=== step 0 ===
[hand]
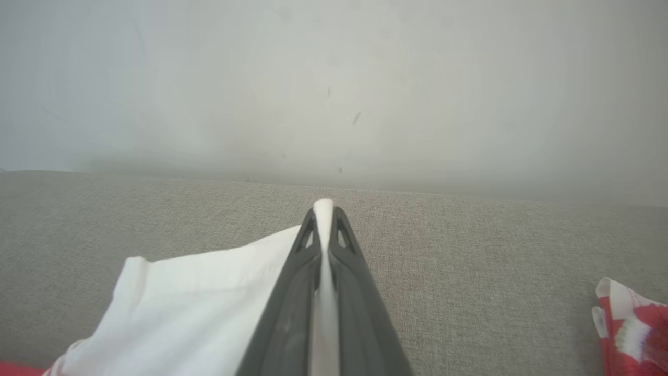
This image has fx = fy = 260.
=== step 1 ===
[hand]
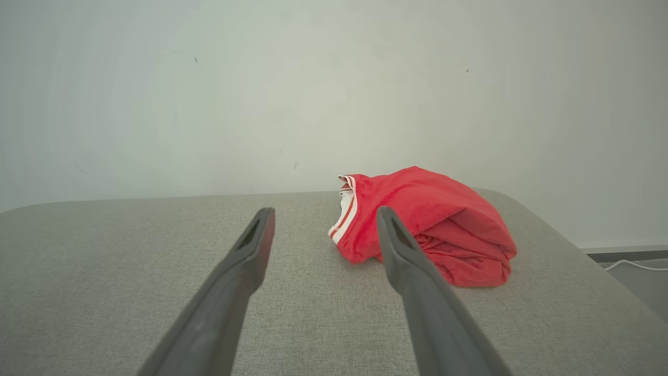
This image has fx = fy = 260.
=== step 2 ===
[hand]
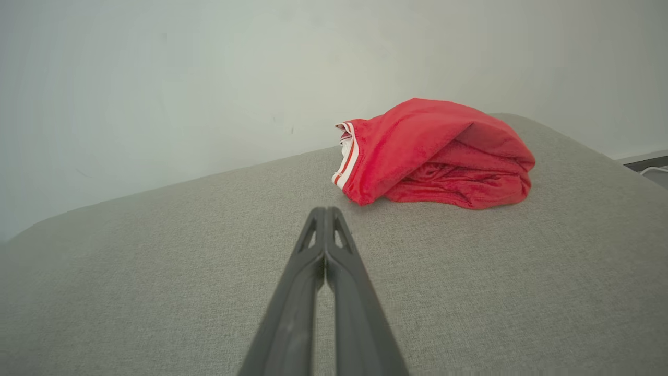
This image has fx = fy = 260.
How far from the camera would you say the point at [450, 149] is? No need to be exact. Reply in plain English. I'd say 25cm.
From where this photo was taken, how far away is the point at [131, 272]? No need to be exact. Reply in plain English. I'd say 28cm.
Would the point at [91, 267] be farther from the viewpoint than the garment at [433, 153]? Yes
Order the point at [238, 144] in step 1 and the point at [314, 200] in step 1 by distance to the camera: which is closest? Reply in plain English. Should be the point at [314, 200] in step 1.
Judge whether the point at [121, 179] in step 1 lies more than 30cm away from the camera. Yes
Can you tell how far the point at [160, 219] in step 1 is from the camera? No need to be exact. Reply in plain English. About 39cm.
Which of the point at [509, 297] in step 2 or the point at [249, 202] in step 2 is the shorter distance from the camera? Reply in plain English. The point at [509, 297] in step 2.
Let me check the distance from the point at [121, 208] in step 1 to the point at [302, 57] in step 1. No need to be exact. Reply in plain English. That's roughly 43cm.
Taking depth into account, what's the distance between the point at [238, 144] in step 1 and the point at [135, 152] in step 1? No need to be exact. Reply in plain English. Around 25cm, point to point.
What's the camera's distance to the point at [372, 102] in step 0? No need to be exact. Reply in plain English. Approximately 29cm.
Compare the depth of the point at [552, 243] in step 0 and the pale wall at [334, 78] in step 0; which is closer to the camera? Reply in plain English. The point at [552, 243] in step 0, it seems.
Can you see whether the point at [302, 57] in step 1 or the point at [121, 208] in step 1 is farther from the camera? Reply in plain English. The more distant is the point at [302, 57] in step 1.
